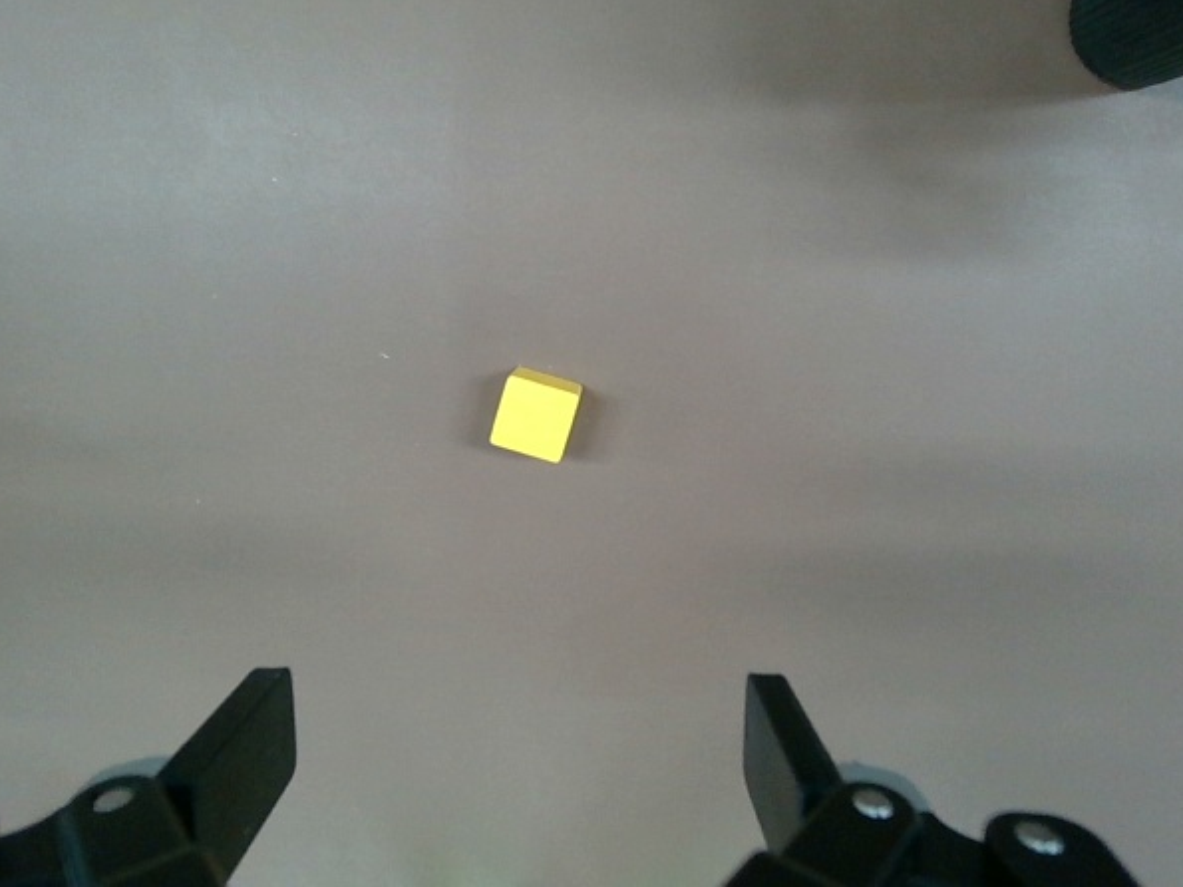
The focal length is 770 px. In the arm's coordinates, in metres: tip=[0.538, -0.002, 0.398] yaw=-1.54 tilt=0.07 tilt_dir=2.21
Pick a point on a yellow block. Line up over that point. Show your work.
Yellow block: pixel (539, 400)
Where the gripper would land: (589, 408)
Error right in the image ≈ -0.032 m
Error up in the image ≈ 0.013 m
Image right, in the arm's axes = (cos(yaw), sin(yaw)) = (cos(-1.54), sin(-1.54)) = (0.031, -1.000)
Image up, in the arm's axes = (-sin(yaw), cos(yaw)) = (1.000, 0.031)
Move = error right × image right + error up × image up = -0.032 × (0.031, -1.000) + 0.013 × (1.000, 0.031) = (0.012, 0.032) m
Target = tip + move = (0.538, -0.002) + (0.012, 0.032) = (0.550, 0.030) m
Distance to move = √(0.012² + 0.032²) = 0.034 m
Lined up before moving (within 0.02 m)? 0.034 ≥ 0.02, so no
